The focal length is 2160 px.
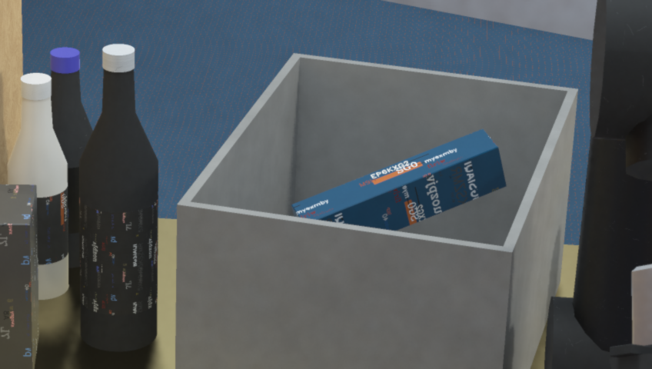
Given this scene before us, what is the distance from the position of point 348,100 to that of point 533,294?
1.078 ft

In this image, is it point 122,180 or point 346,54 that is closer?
point 122,180

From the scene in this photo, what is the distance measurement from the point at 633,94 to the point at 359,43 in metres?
4.14

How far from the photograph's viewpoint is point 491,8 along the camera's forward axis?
564.5 centimetres

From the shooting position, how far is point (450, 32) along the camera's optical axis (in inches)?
219.11

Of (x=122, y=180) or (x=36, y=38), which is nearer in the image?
(x=122, y=180)

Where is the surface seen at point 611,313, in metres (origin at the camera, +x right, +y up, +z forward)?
(0.242, -0.109, 1.834)

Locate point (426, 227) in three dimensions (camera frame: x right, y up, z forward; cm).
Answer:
(10.7, -4.6, 229.5)

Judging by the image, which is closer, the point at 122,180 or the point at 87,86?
the point at 122,180

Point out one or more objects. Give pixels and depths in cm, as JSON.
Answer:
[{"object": "bottle", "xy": [50, 179], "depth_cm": 215.7}]

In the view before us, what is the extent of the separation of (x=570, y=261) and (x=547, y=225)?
9.85 inches

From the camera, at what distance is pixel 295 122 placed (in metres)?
2.27

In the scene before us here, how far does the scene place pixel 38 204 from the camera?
85.19 inches

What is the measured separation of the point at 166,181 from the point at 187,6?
1125 millimetres

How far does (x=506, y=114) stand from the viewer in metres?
2.22

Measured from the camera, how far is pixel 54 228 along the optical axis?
2.18 metres

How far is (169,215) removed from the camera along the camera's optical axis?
4489 mm

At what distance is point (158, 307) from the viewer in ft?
7.22
